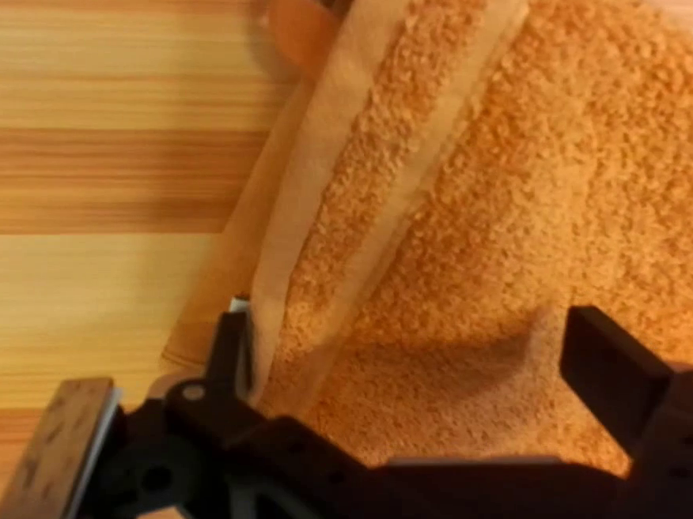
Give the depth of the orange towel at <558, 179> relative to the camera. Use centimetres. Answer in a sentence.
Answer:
The z-distance from the camera to the orange towel at <558, 179> is 15.5 centimeters.
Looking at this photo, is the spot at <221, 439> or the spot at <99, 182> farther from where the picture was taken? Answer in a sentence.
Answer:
Out of the spot at <221, 439> and the spot at <99, 182>, the one further from the camera is the spot at <99, 182>.
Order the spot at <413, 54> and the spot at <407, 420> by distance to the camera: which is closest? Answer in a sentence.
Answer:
The nearer to the camera, of the spot at <413, 54> and the spot at <407, 420>, is the spot at <413, 54>.
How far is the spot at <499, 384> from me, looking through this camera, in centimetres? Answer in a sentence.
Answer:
The spot at <499, 384> has a depth from the camera of 17.1 centimeters.
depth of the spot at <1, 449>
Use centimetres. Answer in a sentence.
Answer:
In camera coordinates, the spot at <1, 449> has a depth of 18.5 centimeters.
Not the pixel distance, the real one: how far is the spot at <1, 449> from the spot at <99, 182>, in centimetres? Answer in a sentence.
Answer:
From the spot at <1, 449> to the spot at <99, 182> it is 10.0 centimeters.
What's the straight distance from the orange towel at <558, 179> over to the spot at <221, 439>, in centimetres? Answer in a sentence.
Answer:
The orange towel at <558, 179> and the spot at <221, 439> sit about 10.9 centimeters from each other.
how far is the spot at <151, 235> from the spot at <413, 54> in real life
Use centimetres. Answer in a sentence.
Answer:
Measured in 3D, the distance from the spot at <413, 54> to the spot at <151, 235> is 8.8 centimeters.
